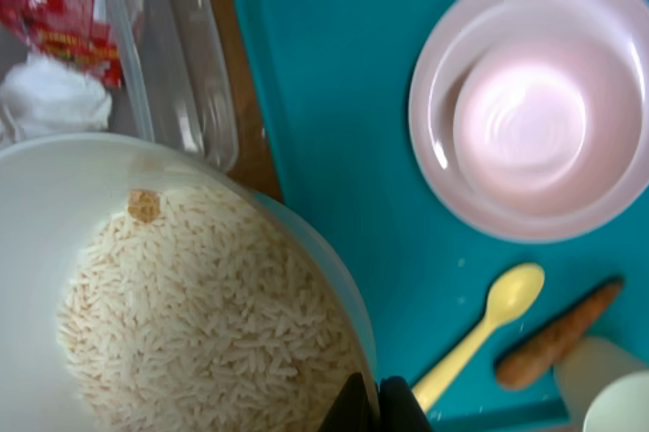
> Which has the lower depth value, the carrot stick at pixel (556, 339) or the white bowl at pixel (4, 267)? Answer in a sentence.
The carrot stick at pixel (556, 339) and the white bowl at pixel (4, 267) differ in depth, and the closer of them is the white bowl.
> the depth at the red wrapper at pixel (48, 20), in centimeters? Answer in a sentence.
From where the picture was taken, the red wrapper at pixel (48, 20) is about 30.5 cm away.
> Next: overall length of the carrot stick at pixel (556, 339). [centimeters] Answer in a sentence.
Based on the photo, the length of the carrot stick at pixel (556, 339) is estimated at 11.7 cm.
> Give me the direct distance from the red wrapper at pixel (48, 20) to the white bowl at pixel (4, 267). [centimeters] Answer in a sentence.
The direct distance between the red wrapper at pixel (48, 20) and the white bowl at pixel (4, 267) works out to 29.4 cm.
